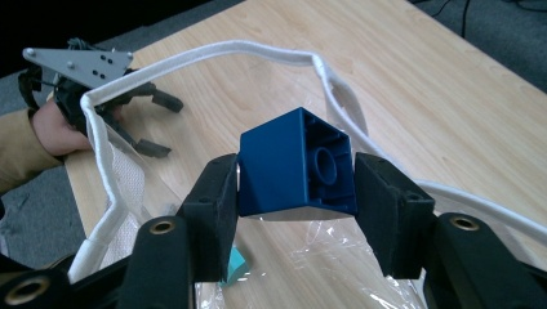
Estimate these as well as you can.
Q: Please tell me the depth of the blue brick at (297,162) as seen from the camera. (in cm) Tell me briefly.
A: Close to 8.6 cm.
Q: How far into the scene is the point at (239,92), counting from the camera? (in cm) Tell me briefly.
A: The depth is 41.5 cm.
Q: Is the separation between the point at (288,290) and the camera under 20 cm?
A: nope
Q: i need the depth for the point at (21,249)
(in cm) Tell me briefly.
A: Somewhere near 98.3 cm.
